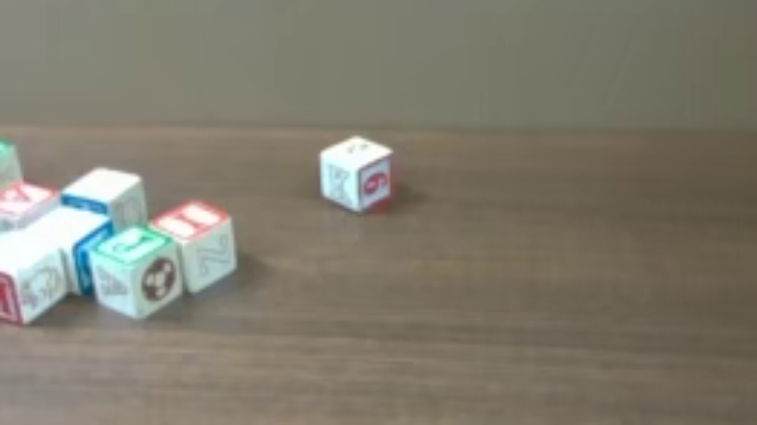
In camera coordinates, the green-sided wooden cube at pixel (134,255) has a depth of 429 mm.
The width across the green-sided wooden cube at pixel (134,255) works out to 43 mm.
